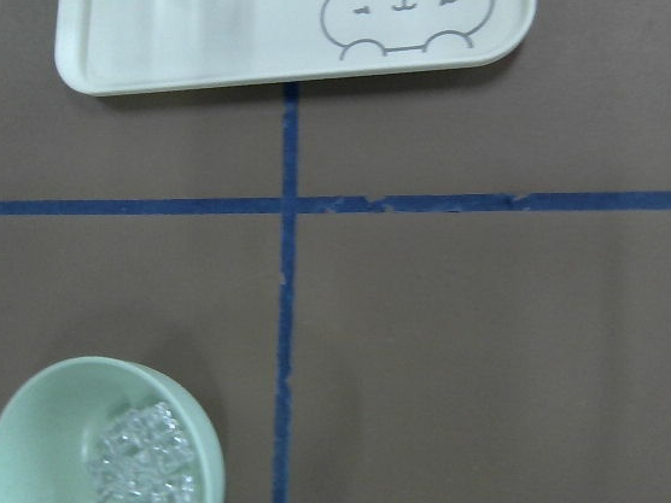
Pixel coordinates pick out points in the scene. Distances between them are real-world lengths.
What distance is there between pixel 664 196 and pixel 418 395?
16.9 cm

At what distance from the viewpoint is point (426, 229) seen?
0.318 m

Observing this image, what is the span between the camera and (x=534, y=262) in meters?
0.300

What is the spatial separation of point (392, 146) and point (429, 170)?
0.026 metres

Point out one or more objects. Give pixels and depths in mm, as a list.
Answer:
- bowl (24, 430): 329 mm

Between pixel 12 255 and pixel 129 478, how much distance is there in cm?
17.4

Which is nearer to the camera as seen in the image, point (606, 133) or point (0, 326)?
point (606, 133)

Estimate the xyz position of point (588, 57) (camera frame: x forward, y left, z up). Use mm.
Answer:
(302, -140, 108)

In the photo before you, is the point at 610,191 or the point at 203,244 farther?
the point at 203,244

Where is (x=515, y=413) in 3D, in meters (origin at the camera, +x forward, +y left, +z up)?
(0.296, -0.096, -0.086)

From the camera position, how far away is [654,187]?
28.7cm

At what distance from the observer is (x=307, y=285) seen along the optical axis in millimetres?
334

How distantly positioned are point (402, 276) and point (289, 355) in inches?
3.23

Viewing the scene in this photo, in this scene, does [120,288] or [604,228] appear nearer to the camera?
[604,228]

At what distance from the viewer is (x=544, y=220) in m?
0.301

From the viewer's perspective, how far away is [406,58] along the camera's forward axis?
325 mm

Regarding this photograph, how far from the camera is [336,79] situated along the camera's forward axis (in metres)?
0.341

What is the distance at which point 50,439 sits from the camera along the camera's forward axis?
1.120ft
